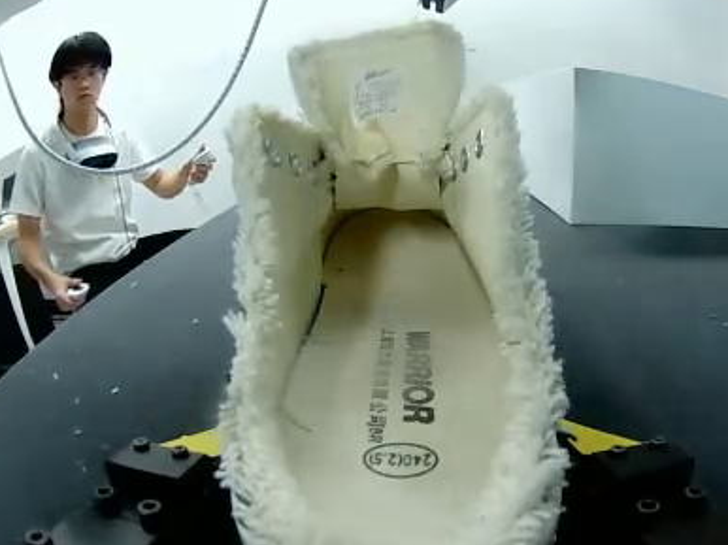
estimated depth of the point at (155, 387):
154 millimeters
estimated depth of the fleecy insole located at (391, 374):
121 millimeters
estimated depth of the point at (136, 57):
1404 millimeters
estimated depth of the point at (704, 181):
276 millimeters
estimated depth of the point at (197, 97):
1475 millimeters
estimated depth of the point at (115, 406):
142 millimeters
